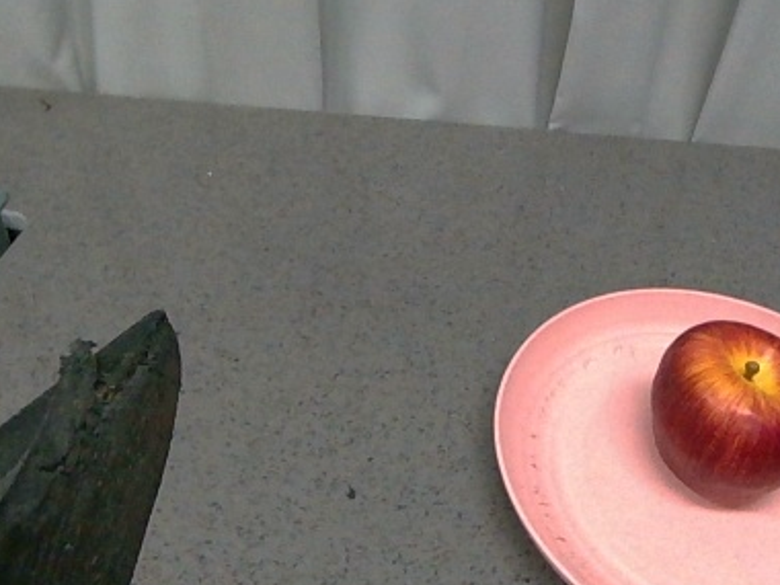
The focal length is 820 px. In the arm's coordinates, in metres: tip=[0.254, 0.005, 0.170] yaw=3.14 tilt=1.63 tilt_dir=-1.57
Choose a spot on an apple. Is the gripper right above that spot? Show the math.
Apple: pixel (735, 393)
Spot straight below the gripper: below the picture
Gap right in the picture ~ 0.134 m
Gap up in the picture ~ 0.209 m
Picture right, in the arm's axes = (cos(yaw), sin(yaw)) = (cos(3.14), sin(3.14)) = (-1.000, 0.002)
Picture up, in the arm's axes = (-sin(yaw), cos(yaw)) = (-0.002, -1.000)
Move = gap right * picture right + gap up * picture up = 0.134 * (-1.000, 0.002) + 0.209 * (-0.002, -1.000) = (-0.134, -0.209) m
New position = tip + move = (0.254, 0.005) + (-0.134, -0.209) = (0.120, -0.204) m
Distance to move = sqrt((-0.134)**2 + (-0.209)**2) = 0.248 m
Lined up (within 0.02 m)? 0.248 >= 0.02, so no
